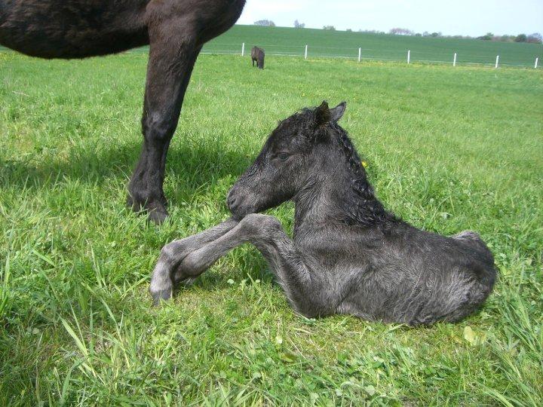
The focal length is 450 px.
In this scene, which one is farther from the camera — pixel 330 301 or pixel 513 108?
pixel 513 108

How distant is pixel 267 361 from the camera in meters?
2.22

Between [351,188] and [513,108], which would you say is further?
[513,108]

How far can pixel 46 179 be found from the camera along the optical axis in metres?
4.01

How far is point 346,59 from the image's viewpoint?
135 ft

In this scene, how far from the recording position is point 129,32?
3559 millimetres

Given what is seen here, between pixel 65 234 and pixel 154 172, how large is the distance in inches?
34.3

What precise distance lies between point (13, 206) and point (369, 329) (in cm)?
276

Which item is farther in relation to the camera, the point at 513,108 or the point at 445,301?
the point at 513,108

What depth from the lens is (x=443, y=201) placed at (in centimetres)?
453

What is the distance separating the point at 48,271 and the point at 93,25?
191 centimetres

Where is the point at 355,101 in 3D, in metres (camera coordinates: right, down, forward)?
(2.47, -3.00, 13.27)

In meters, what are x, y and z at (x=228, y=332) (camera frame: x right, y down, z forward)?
(-0.24, 0.71, 2.46)

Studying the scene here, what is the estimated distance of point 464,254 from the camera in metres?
3.05

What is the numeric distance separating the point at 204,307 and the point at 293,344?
57 cm

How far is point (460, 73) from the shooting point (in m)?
32.4

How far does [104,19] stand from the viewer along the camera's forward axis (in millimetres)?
3449

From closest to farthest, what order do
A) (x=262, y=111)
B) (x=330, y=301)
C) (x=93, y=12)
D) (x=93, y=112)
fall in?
(x=330, y=301)
(x=93, y=12)
(x=93, y=112)
(x=262, y=111)

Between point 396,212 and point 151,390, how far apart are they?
9.67 feet

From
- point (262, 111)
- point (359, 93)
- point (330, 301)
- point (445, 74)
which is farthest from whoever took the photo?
point (445, 74)

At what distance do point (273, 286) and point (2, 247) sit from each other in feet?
5.82

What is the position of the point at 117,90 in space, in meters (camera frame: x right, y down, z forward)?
(-3.22, -2.37, 9.43)

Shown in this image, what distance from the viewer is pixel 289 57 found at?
1405 inches
